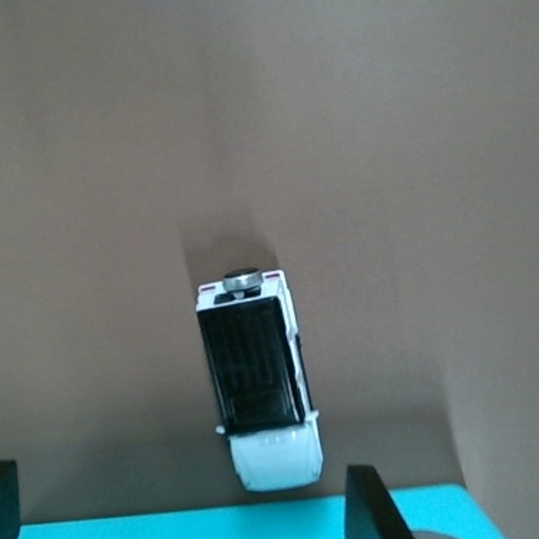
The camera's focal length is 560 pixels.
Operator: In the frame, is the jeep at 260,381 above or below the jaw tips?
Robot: above
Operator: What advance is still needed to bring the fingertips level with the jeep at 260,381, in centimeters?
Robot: 13
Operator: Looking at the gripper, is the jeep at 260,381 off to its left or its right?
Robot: right
